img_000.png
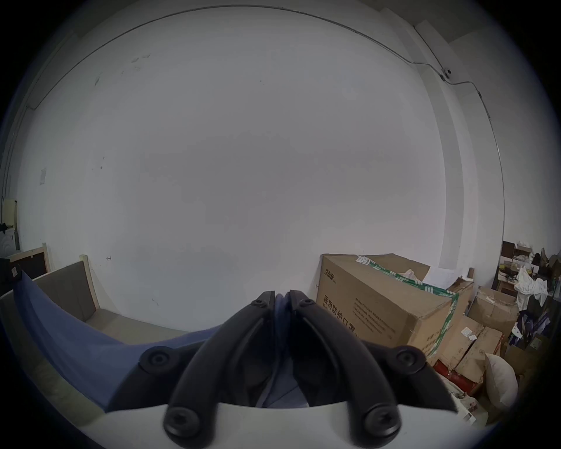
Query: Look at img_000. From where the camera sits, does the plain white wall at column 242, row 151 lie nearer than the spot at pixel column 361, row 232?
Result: yep
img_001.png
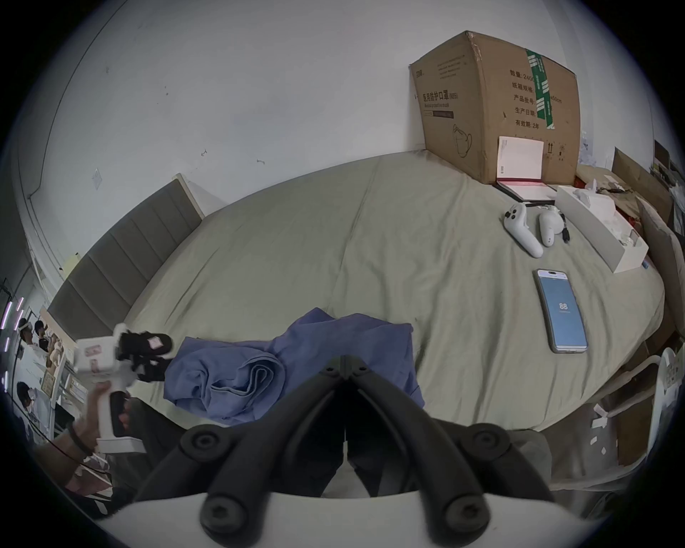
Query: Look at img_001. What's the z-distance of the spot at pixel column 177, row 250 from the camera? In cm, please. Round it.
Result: 85 centimetres
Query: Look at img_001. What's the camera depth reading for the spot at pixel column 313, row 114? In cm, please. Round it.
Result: 83 centimetres
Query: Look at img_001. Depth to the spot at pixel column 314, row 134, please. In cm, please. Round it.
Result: 91 centimetres
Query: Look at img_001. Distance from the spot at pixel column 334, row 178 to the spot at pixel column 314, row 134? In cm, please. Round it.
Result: 36 centimetres
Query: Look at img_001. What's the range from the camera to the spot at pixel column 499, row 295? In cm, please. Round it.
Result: 24 centimetres
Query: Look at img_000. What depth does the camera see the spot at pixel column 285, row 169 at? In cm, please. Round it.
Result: 76 centimetres
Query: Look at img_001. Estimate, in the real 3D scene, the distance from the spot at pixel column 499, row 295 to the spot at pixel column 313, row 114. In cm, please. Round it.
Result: 110 centimetres
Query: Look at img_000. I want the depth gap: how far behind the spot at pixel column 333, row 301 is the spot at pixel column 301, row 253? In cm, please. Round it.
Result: 14 centimetres
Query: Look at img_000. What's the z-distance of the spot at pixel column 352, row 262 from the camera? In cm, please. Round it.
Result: 75 centimetres
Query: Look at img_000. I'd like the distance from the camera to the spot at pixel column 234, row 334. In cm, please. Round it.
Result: 6 centimetres
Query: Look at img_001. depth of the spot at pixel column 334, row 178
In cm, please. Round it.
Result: 80 centimetres
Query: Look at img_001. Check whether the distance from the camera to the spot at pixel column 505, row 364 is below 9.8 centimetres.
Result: nope
